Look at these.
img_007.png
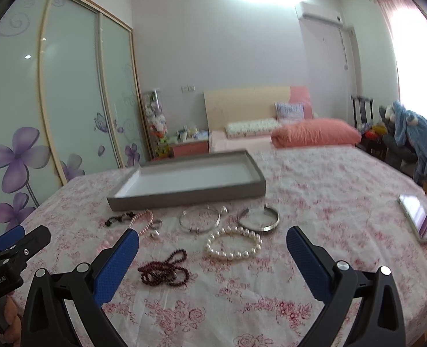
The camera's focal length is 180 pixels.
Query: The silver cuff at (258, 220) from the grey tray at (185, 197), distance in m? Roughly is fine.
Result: 0.13 meters.
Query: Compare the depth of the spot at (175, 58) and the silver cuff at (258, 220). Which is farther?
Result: The spot at (175, 58).
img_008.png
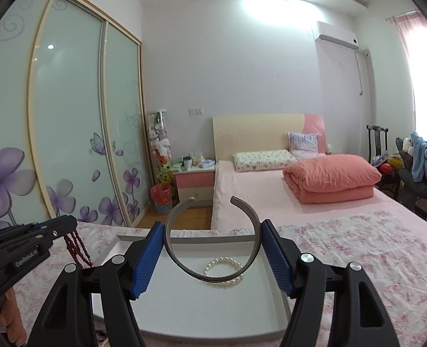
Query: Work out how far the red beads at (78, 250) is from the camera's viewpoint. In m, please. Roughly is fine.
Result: 0.16 meters.
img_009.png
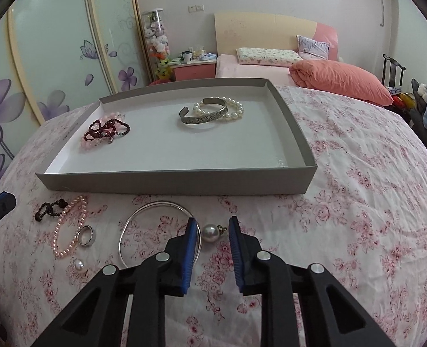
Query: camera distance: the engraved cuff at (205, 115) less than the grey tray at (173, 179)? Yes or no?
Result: No.
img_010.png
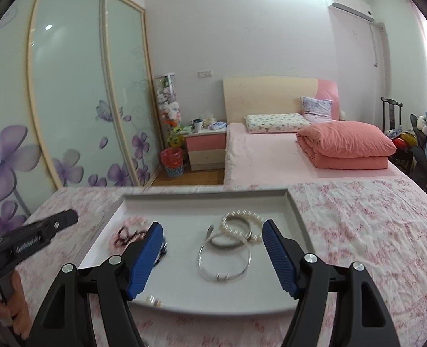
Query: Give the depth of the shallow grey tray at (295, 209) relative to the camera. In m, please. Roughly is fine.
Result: 0.25 meters.
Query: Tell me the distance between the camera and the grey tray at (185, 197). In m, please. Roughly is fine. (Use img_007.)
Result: 0.31 meters.
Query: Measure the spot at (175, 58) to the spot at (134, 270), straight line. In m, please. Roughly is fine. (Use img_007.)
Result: 2.48 meters.
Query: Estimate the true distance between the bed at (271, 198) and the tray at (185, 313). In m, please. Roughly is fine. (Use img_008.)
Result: 1.08 meters.
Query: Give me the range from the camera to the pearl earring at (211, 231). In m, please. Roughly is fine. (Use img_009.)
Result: 0.12 meters.
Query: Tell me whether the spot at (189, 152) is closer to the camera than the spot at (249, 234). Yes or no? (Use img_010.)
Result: No.
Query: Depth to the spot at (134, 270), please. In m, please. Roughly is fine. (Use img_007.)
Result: 0.18 meters.
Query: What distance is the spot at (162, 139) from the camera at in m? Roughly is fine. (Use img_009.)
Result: 0.21 meters.
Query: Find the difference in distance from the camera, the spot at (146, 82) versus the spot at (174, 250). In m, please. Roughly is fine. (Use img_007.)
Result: 1.89 meters.
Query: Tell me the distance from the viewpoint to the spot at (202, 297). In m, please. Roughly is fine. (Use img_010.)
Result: 0.17 meters.
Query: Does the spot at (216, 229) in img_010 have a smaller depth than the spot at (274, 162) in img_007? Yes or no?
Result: Yes.
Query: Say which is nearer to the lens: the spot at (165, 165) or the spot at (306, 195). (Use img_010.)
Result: The spot at (306, 195).
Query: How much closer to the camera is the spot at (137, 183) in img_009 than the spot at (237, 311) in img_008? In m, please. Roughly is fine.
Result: 0.05 meters.
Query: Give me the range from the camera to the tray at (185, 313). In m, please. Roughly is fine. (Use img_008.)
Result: 0.20 meters.
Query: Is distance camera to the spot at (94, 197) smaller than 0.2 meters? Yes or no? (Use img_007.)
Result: No.
